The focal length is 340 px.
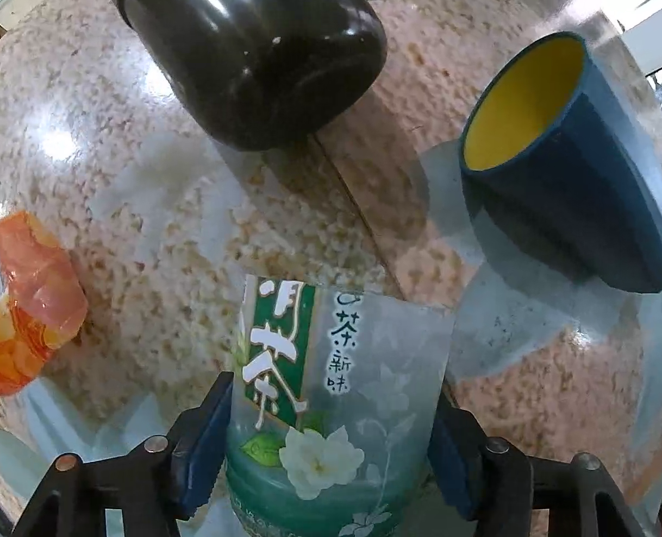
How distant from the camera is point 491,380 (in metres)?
0.136

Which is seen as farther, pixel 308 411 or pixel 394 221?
pixel 394 221

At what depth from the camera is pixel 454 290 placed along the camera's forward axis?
13.5 centimetres

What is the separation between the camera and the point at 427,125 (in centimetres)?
13.5

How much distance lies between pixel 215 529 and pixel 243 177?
16.8 cm

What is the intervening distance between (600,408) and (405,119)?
205mm

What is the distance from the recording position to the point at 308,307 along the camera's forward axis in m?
0.067

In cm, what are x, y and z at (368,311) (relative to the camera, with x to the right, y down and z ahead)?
(0.8, 0.9, 6.9)

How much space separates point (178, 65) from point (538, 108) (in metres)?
0.140

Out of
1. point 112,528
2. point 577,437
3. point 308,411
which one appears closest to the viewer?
point 308,411

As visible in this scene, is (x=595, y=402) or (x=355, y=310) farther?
(x=595, y=402)

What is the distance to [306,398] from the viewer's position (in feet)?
0.215

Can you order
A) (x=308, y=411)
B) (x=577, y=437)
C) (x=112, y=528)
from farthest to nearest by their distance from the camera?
(x=577, y=437) > (x=112, y=528) > (x=308, y=411)

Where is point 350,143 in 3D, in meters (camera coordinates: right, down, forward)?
(0.008, -0.052, 0.132)

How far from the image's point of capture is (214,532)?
122mm

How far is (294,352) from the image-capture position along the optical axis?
0.067 m

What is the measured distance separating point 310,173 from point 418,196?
4.6 cm

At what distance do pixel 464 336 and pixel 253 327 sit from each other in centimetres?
9.9

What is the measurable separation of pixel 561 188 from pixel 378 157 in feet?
0.241

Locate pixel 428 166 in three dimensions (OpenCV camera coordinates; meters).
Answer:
(0.042, -0.044, 0.135)

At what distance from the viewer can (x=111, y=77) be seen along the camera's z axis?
12.1 centimetres

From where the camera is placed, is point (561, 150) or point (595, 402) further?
point (595, 402)

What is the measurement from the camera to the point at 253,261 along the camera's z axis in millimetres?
127
